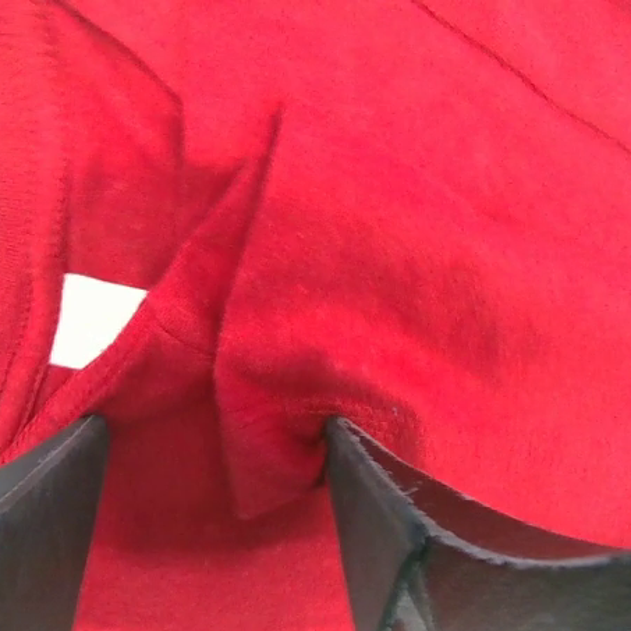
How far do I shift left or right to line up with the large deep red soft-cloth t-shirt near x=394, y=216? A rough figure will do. 5cm to the right
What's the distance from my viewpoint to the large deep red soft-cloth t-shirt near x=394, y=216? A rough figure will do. 13cm
